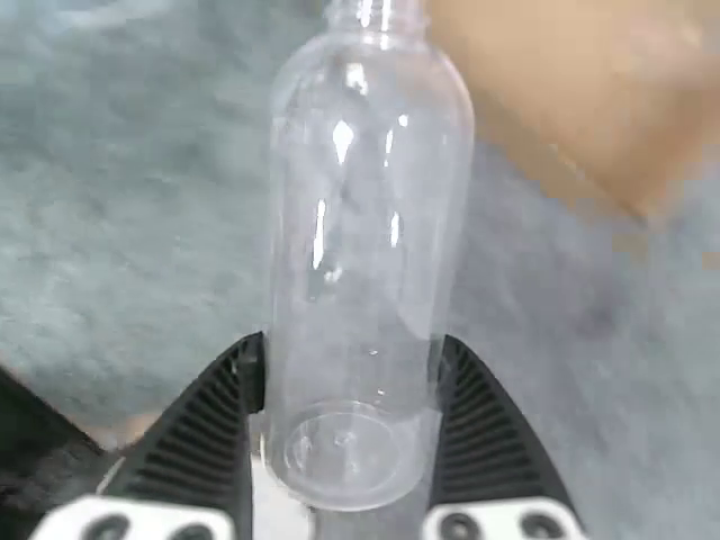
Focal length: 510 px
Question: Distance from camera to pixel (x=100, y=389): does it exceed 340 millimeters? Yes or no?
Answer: no

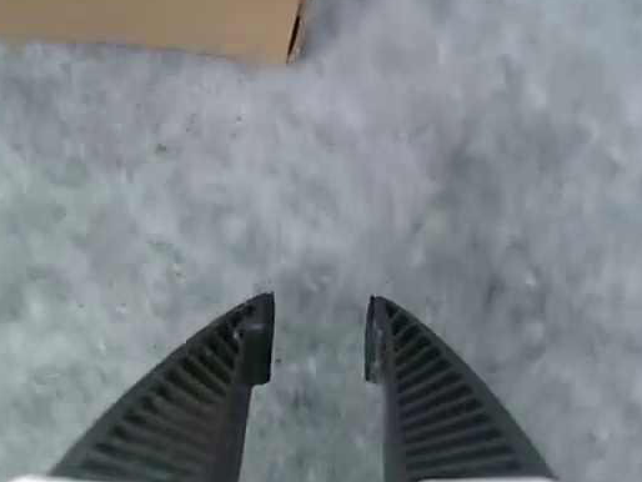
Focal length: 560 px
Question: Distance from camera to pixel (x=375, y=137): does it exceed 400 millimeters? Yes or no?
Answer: no

